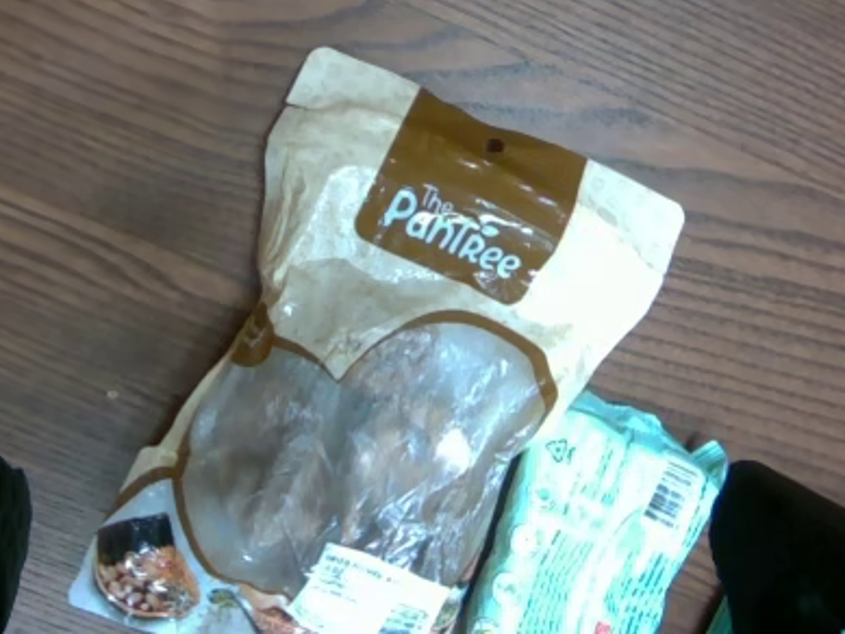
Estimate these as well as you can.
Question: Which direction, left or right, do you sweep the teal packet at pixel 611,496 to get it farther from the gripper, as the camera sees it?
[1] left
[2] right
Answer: [2]

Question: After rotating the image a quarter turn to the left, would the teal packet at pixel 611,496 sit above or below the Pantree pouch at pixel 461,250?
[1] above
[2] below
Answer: [1]

